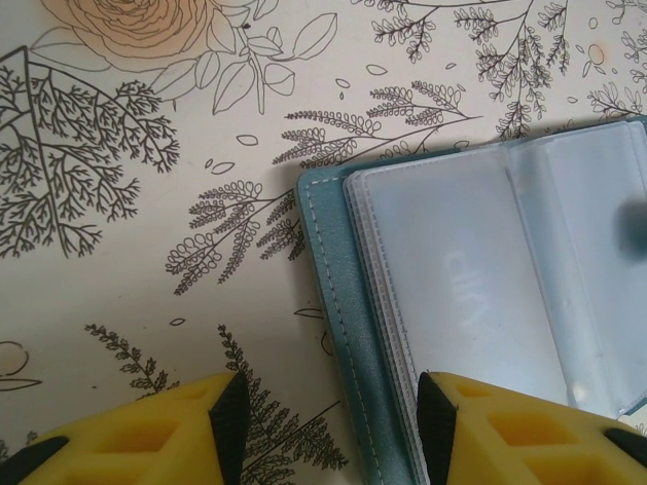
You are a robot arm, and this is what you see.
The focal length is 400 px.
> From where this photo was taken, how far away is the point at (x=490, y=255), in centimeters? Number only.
11.7
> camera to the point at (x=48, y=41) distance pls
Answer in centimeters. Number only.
9.2
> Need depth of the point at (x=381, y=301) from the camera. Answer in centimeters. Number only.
10.1
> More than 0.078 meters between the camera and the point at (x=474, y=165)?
yes
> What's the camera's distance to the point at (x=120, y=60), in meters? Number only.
0.097
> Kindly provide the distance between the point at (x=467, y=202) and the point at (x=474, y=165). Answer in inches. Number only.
0.5
